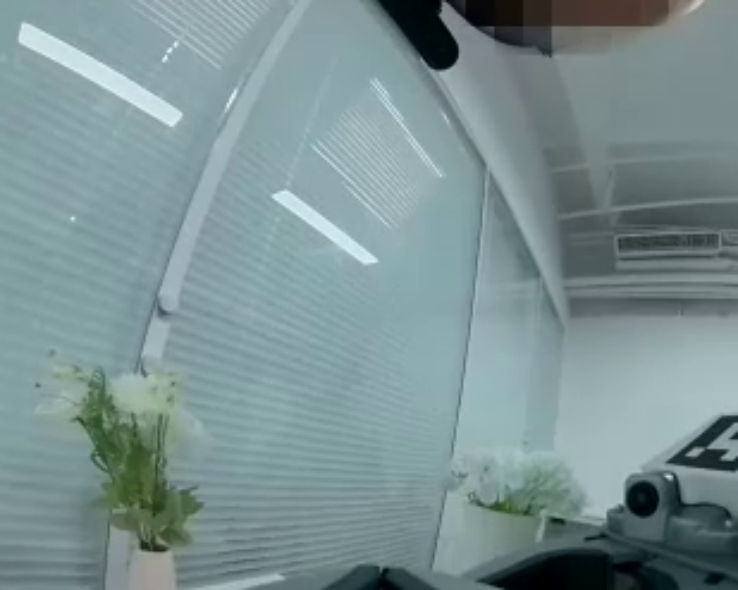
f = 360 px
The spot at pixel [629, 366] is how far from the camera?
115.6 in
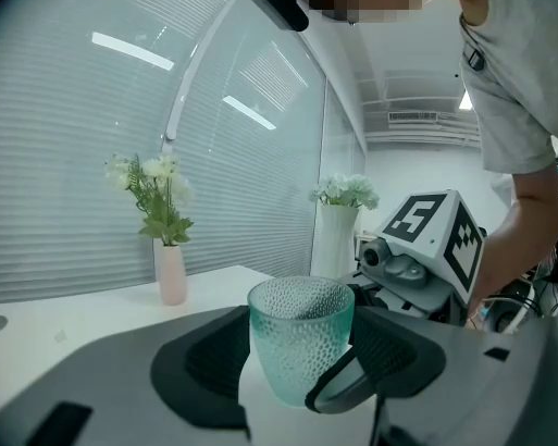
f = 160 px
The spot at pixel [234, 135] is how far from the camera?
25.9 in
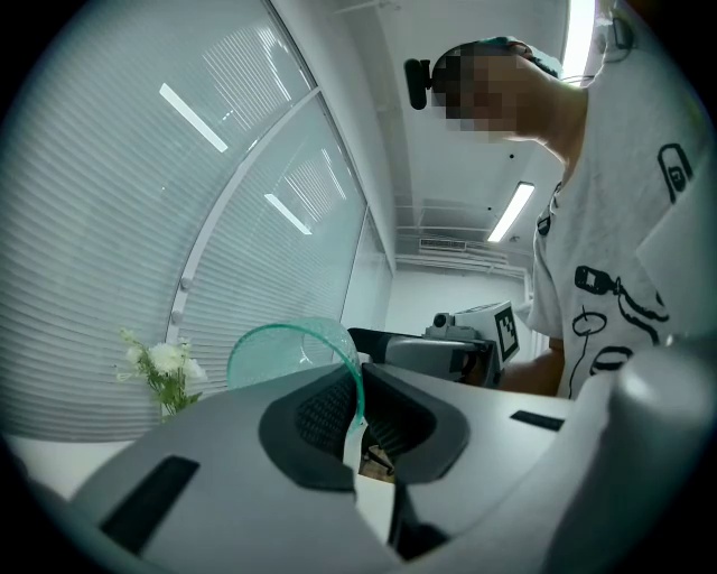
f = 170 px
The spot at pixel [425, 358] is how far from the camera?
4.5 in
